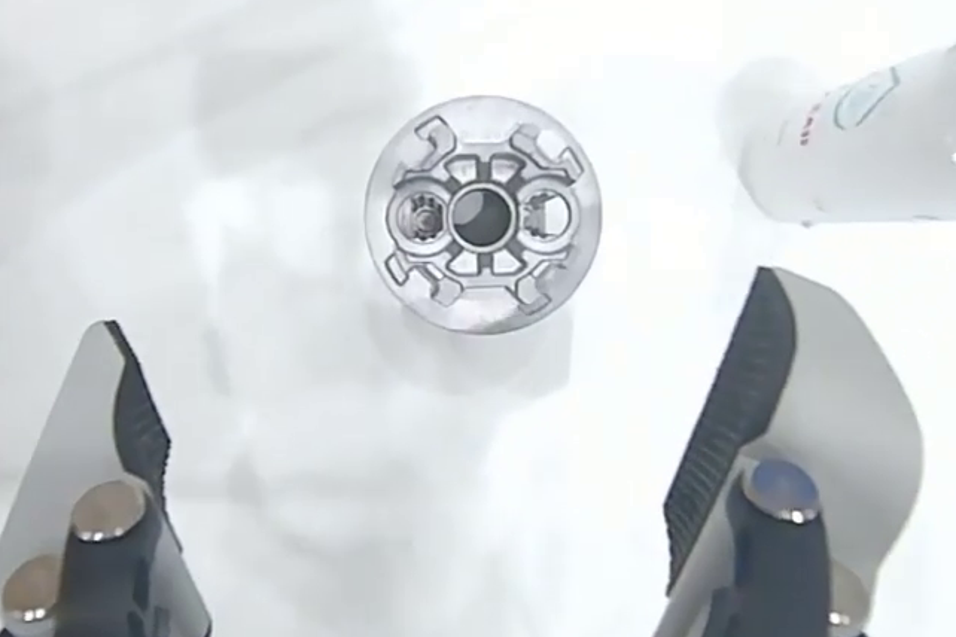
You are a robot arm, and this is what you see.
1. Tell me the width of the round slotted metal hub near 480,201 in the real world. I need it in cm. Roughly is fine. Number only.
6
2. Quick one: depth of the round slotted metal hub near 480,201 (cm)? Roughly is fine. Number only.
17
